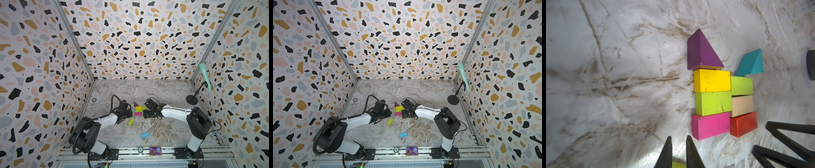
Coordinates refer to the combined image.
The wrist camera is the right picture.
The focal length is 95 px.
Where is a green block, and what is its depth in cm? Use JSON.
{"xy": [713, 103], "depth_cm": 13.4}
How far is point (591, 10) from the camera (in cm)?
9.2
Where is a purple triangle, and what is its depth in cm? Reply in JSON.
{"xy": [701, 52], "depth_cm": 11.1}
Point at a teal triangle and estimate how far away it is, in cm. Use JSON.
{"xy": [749, 63], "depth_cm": 16.8}
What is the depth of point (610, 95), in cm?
9.6
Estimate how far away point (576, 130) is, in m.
0.084
